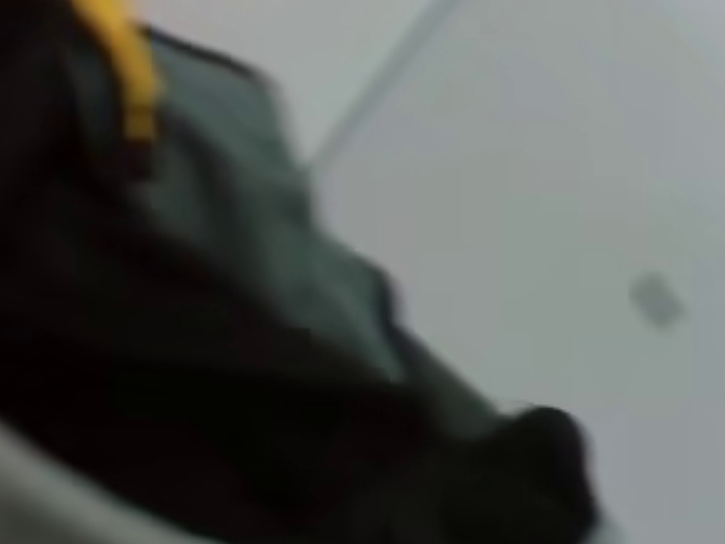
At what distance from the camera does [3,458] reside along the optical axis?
0.533 ft

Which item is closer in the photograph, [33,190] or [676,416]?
[33,190]

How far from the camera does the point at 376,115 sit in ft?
2.616

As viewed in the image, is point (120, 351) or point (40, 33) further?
point (40, 33)

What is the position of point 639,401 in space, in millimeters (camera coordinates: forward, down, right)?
(798, 69, 147)

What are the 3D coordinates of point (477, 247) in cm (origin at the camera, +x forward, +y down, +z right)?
(79.9, -1.3, 6.1)

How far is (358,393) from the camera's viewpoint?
0.771 ft

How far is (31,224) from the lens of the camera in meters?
0.249

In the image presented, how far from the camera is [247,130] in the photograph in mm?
459

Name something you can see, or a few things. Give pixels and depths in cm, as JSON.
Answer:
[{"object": "teal-grey cloth", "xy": [244, 217], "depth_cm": 43.3}]

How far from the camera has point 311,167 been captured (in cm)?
80.1

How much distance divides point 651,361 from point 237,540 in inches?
23.61

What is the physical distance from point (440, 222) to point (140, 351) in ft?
1.918

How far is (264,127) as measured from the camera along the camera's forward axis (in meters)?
0.470

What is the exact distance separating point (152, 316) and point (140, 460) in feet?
0.071

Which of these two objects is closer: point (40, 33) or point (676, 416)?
point (40, 33)

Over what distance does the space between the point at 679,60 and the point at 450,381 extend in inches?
14.11

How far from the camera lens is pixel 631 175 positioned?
2.591ft
